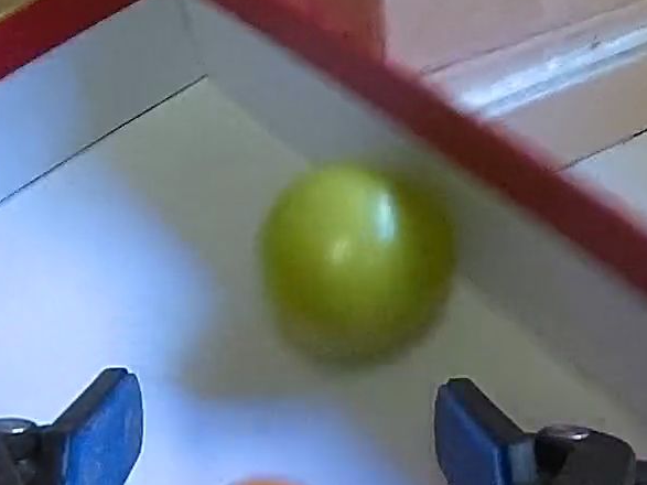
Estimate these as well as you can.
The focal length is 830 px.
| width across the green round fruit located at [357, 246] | 0.05 metres |
